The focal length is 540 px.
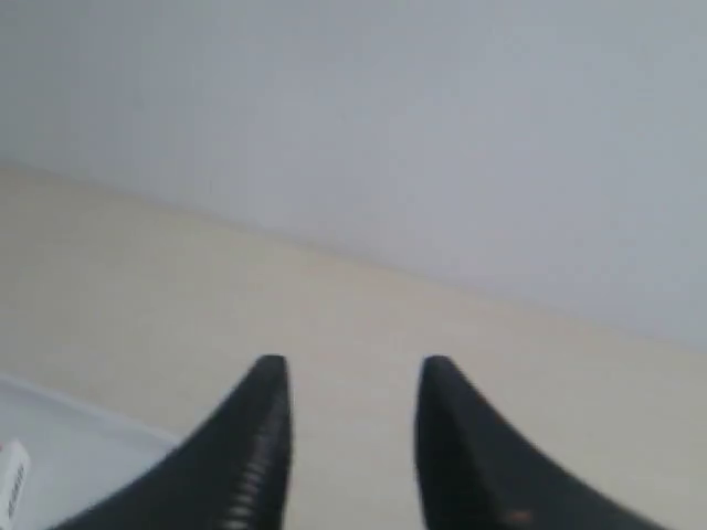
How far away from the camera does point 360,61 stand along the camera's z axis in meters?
0.48

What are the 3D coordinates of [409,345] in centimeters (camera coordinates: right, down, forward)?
(5.7, 10.2, 54.5)

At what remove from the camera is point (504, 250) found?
561 mm

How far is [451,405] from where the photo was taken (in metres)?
0.09

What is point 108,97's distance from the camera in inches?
23.59

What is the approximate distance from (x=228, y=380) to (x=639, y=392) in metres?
0.39

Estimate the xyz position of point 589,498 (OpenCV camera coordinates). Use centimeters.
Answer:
(2.9, 3.1, 6.8)

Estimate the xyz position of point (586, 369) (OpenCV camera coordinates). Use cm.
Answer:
(23.0, 12.3, 53.9)

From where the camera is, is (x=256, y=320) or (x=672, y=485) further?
(x=256, y=320)

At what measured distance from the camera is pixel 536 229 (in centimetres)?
53.3

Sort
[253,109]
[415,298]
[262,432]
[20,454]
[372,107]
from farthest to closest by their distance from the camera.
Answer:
[415,298] > [253,109] > [372,107] > [20,454] > [262,432]

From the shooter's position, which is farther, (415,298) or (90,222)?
(90,222)

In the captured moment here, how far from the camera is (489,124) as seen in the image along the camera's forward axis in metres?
0.48

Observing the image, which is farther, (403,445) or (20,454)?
(403,445)

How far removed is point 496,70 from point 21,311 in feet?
1.63

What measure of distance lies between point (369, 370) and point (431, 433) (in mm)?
417

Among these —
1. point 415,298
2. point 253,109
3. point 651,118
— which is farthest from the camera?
point 415,298

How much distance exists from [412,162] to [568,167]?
0.460ft

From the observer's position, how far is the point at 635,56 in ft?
1.33

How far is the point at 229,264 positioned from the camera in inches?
24.25

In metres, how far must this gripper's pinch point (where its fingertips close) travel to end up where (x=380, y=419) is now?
0.38

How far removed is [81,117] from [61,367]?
0.968ft

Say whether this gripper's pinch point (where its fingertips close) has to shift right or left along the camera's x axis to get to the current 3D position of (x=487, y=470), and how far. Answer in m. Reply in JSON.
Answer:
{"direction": "right", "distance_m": 0.017}

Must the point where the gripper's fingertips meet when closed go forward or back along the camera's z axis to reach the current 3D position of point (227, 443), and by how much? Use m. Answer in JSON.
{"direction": "back", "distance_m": 0.039}

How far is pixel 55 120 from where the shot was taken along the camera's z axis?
64.7cm

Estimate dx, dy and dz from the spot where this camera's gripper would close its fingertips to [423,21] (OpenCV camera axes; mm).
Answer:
(56, -211, 317)

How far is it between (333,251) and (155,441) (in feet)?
0.93
